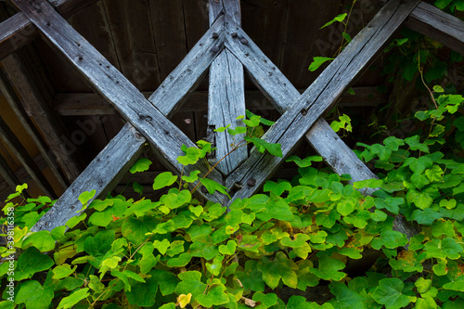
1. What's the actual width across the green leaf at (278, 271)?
Looks like 0.110 metres.
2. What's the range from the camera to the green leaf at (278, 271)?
Maybe 1.103 metres.
